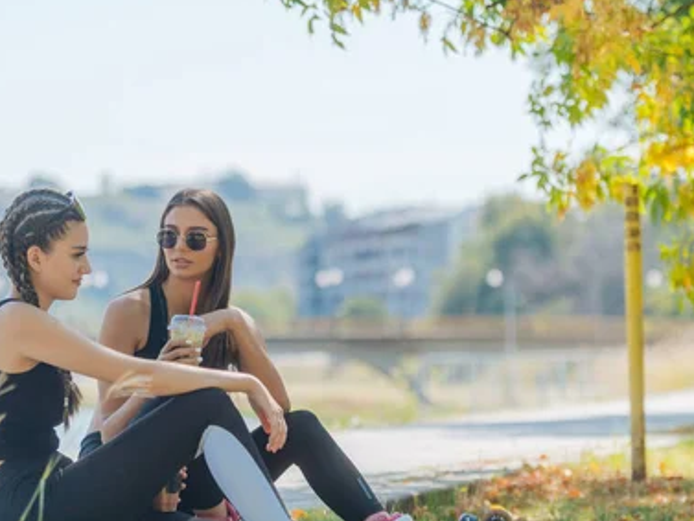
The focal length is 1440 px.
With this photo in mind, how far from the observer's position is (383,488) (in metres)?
7.16

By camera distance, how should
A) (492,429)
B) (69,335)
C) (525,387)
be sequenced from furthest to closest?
(525,387) > (492,429) > (69,335)

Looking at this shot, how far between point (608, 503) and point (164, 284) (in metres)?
3.29

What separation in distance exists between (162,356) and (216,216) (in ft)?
2.41

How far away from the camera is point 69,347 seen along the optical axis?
13.7 ft

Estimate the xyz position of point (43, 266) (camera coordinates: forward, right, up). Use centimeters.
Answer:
(432, -92, -2)

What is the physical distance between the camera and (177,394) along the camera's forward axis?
4.29m

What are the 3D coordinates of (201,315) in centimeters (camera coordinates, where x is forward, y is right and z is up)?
(505, -51, -19)

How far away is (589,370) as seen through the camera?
185 ft

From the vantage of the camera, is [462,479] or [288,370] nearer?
[462,479]

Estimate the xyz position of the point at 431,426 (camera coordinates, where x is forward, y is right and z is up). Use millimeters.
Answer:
(13936, 820, -1606)

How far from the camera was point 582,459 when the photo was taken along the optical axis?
9.74m

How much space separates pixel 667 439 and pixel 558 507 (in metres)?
5.65

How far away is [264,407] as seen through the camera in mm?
4599

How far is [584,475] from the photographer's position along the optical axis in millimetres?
8812

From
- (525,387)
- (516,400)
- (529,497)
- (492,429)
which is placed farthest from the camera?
(525,387)

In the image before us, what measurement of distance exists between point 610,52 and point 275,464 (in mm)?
3134

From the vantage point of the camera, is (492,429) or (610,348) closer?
(492,429)

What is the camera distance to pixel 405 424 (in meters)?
14.3

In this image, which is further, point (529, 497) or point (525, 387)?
point (525, 387)

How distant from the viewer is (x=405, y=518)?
464 centimetres

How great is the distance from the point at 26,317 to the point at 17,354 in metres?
0.11

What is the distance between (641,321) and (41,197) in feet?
14.7
